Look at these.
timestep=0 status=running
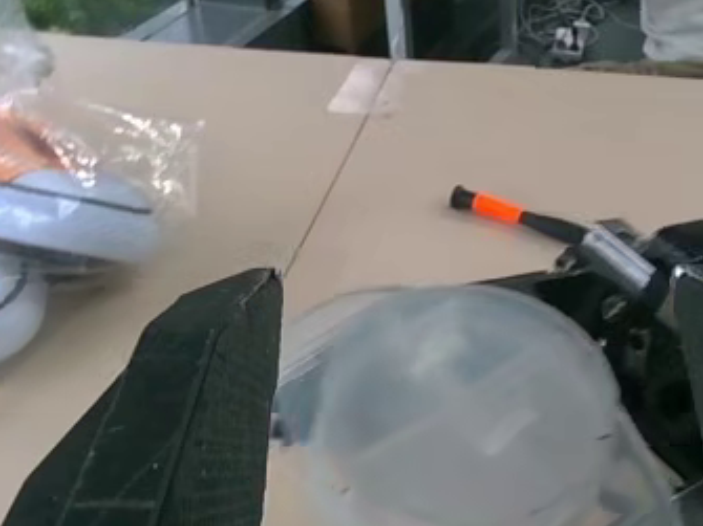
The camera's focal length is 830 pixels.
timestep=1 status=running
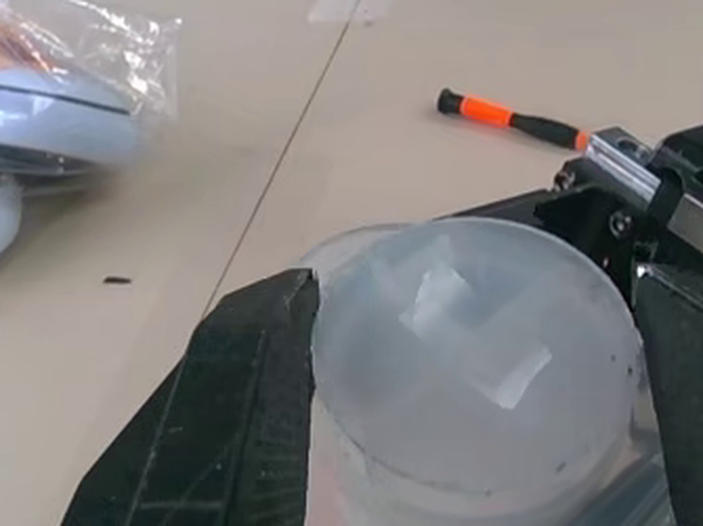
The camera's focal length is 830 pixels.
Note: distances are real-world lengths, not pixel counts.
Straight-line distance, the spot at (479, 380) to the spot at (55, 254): 33.1 cm.
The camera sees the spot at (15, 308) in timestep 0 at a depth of 39.3 cm.
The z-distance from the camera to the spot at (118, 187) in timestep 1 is 43.4 cm.
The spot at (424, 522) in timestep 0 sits 11.2 cm from the camera.
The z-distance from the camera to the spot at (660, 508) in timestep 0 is 11.6 cm.
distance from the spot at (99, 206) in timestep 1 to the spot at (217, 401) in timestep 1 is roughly 36.5 cm
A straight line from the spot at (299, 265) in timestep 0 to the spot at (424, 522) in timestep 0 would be 34.8 cm long.
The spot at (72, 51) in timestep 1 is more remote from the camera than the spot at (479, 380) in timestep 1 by 28.6 cm.
